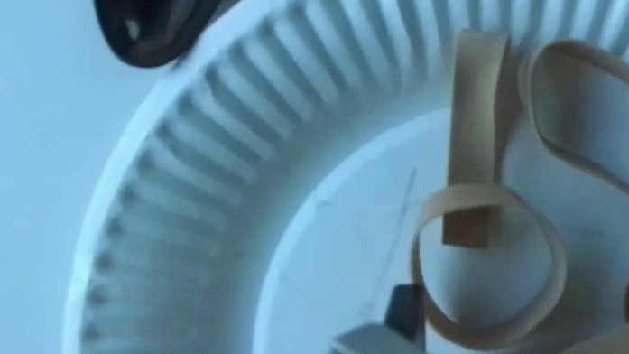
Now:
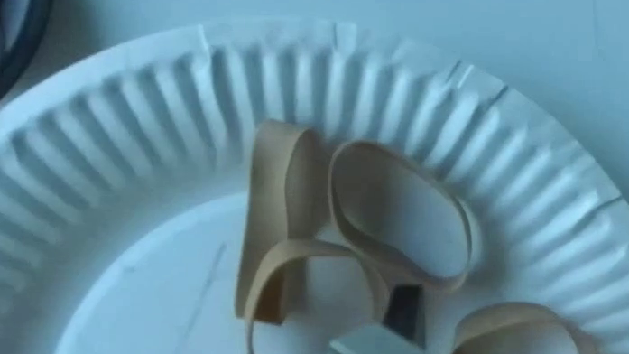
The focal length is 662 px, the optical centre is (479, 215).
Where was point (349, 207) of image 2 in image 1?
[540, 118]
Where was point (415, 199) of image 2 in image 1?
[612, 102]
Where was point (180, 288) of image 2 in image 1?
[376, 218]
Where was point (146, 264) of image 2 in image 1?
[340, 195]
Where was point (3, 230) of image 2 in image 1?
[203, 170]
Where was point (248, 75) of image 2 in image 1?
out of view
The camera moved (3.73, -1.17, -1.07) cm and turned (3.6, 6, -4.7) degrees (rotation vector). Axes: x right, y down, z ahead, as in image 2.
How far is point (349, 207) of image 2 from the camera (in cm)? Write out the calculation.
Match in image 1: (540, 118)
Lens distortion: small
With the camera's turn undone = (540, 118) rotated by (-3.6, -6, 4.7) degrees = (476, 163)
Parallax in x = 476 - 349 = 127 px
Pixels from centre = 476 - 479 = -3 px
Depth = (focal length · move right - pixels from centre · move ahead) / parallax = (662 · 3.73 - (-3) · (-1.07)) / 127 = (2469.26 - 3.21) / 127 = 2466.05 / 127 = 19.4 cm
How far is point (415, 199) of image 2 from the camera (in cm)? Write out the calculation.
Match in image 1: (612, 102)
Lens distortion: small
With the camera's turn undone = (612, 102) rotated by (-3.6, -6, 4.7) degrees = (547, 154)
Parallax in x = 547 - 415 = 132 px
Pixels from centre = 547 - 479 = 68 px
Depth = (focal length · move right - pixels from centre · move ahead) / parallax = (662 · 3.73 - 68 · (-1.07)) / 132 = (2469.26 - (-72.76)) / 132 = 2542.02 / 132 = 19.3 cm
